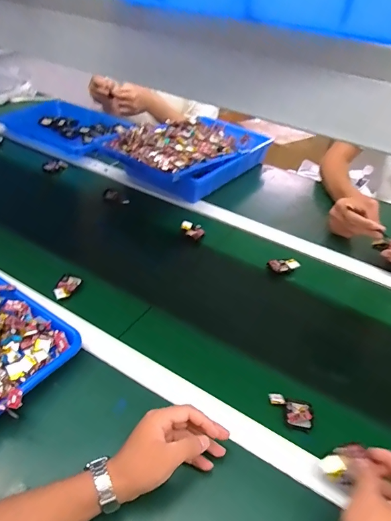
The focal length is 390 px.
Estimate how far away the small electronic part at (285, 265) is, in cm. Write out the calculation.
Opposite edges: (267, 267), (300, 266)
Physical span ≈ 6.4 cm
Span in pixels = √((300 - 267)² + (267 - 266)²) = 33 px
Depth = focal length · physical span / span in pixels = 390 · 6.4 / 33 = 75.6 cm
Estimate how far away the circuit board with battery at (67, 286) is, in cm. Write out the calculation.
Opposite edges: (74, 276), (57, 301)
Physical span ≈ 5.2 cm
Span in pixels = √((74 - 57)² + (301 - 276)²) = 30 px
Depth = focal length · physical span / span in pixels = 390 · 5.2 / 30 = 67.6 cm
